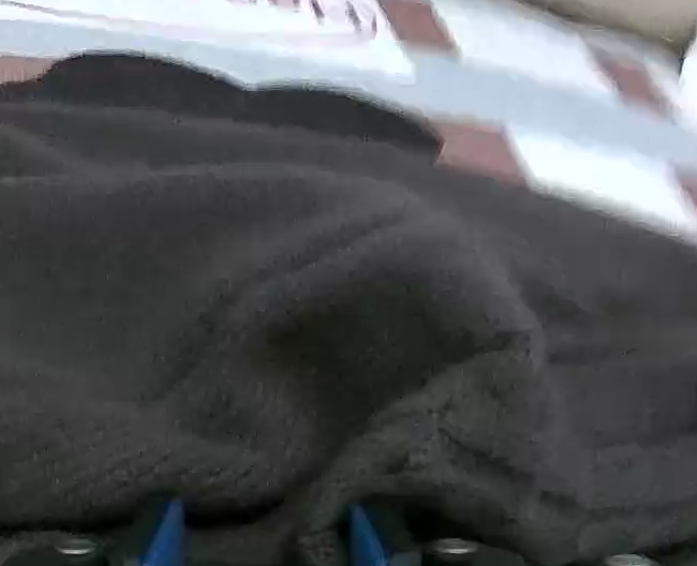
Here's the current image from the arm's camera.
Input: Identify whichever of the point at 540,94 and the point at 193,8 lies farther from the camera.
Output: The point at 540,94
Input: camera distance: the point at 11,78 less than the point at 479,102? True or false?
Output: True
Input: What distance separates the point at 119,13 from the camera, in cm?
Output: 38.3 cm
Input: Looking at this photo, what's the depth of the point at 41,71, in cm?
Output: 32.7 cm
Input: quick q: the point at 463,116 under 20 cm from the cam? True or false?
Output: False
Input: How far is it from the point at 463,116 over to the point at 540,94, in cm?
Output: 9.0 cm
